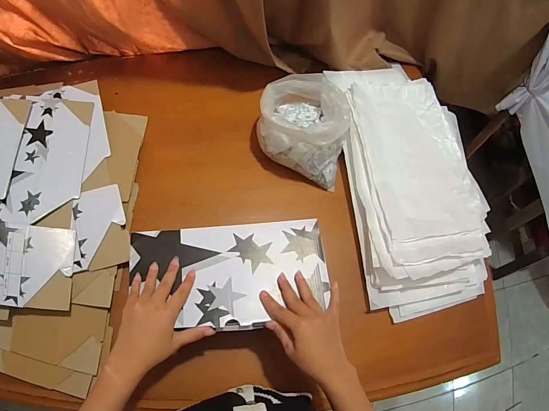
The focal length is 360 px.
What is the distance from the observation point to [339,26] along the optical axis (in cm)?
64.9

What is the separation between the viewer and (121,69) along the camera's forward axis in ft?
2.40

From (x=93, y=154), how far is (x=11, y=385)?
0.47 m

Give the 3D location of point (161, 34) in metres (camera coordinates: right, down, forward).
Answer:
(-0.230, -0.368, 0.667)

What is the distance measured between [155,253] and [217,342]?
18.0cm

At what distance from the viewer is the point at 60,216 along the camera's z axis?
531 mm

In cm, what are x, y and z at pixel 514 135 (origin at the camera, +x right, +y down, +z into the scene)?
(112.9, -30.9, 135.0)

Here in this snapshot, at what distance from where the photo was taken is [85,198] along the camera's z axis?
561mm

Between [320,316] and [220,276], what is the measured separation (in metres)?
0.14

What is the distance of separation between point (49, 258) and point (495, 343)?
85.4 centimetres

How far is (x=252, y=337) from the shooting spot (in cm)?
54.3

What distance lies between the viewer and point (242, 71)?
0.78 metres

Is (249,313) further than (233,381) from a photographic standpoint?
No

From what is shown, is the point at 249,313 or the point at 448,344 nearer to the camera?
the point at 249,313

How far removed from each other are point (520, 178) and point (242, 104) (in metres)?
1.27

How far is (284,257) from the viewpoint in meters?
0.50

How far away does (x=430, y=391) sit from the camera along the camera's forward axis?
1191 mm

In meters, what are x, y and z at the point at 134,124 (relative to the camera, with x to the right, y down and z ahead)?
(-0.275, -0.163, 0.657)

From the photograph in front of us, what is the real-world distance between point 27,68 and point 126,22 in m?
0.39

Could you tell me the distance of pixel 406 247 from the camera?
58.4 cm
